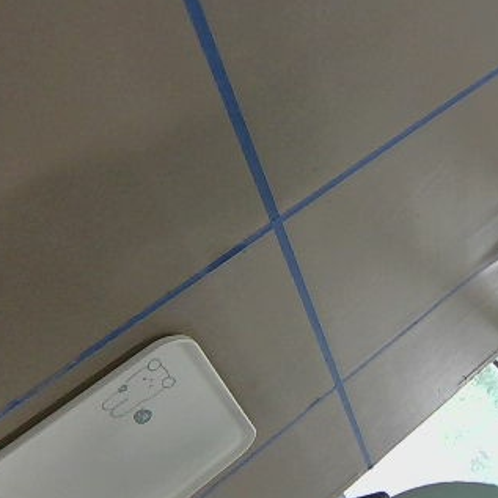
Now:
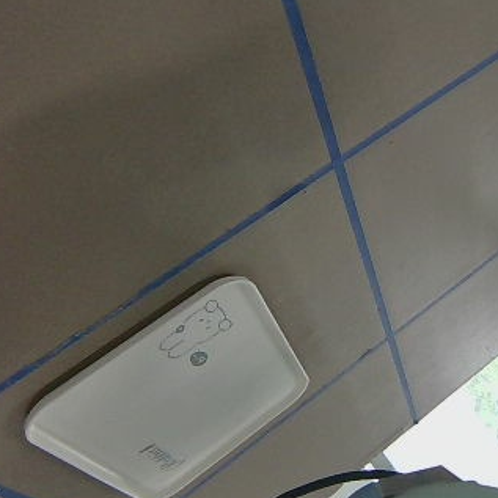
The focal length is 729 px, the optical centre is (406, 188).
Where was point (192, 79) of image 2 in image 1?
[128, 154]
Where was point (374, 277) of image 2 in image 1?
[319, 328]
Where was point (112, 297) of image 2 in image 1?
[53, 361]
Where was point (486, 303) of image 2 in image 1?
[435, 348]
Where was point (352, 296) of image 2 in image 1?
[298, 348]
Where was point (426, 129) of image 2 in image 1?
[363, 187]
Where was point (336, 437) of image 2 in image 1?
[289, 486]
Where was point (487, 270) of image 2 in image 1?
[434, 316]
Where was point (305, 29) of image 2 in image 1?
[238, 103]
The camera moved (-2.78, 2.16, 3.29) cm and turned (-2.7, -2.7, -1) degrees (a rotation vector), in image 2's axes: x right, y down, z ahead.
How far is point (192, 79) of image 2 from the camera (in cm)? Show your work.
In image 1: (128, 154)
Lens distortion: small
Without the rotation = (128, 154) rotated by (2.7, 2.7, 1) degrees = (167, 116)
Parallax in y = 116 - 79 = 37 px
Pixels from centre = 116 - 188 = -72 px
Depth = (focal length * move down - pixels from centre * move ahead) / parallax = (729 * 2.16 - (-72) * 3.29) / 37 = (1574.64 - (-236.88)) / 37 = 1811.52 / 37 = 49.0 cm
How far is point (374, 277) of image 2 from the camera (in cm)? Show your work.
In image 1: (319, 328)
Lens distortion: small
Without the rotation = (319, 328) rotated by (2.7, 2.7, 1) degrees = (352, 291)
Parallax in x = 352 - 374 = -22 px
Pixels from centre = 352 - 406 = -54 px
Depth = (focal length * move right - pixels from centre * move ahead) / parallax = (729 * (-2.78) - (-54) * 3.29) / (-22) = (-2026.62 - (-177.66)) / (-22) = -1848.96 / (-22) = 84.0 cm
